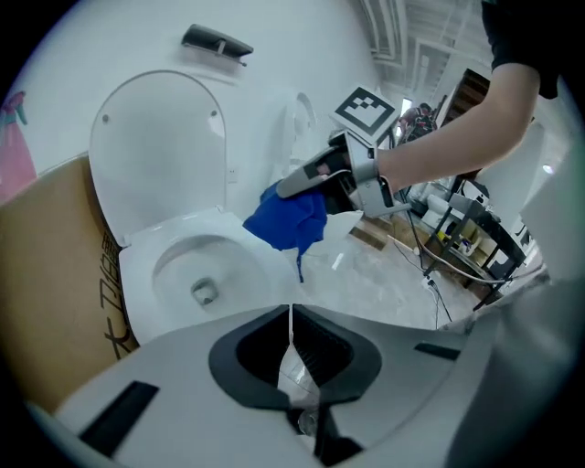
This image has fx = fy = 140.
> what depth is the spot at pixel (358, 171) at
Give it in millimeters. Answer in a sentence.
The camera depth at the spot at pixel (358, 171) is 136 millimetres.
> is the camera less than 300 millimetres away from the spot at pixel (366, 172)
yes
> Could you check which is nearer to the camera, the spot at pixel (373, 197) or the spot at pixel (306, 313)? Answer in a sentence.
The nearer to the camera, of the spot at pixel (373, 197) and the spot at pixel (306, 313), is the spot at pixel (306, 313).
